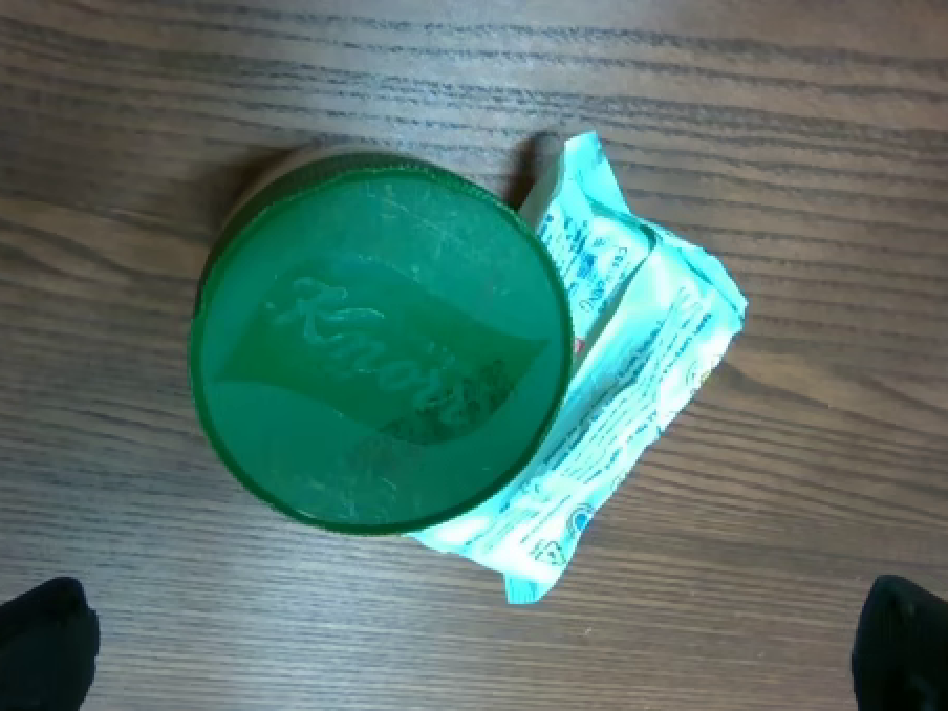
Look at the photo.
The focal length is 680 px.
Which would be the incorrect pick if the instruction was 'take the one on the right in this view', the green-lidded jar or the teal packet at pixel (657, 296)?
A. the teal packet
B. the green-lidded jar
B

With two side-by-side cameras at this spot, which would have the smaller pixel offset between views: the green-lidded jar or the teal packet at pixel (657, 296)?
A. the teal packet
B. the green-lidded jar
A

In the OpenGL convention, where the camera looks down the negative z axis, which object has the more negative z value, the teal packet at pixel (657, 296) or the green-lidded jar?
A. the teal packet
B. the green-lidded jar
A

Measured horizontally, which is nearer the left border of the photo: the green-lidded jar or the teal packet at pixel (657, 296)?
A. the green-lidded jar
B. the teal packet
A

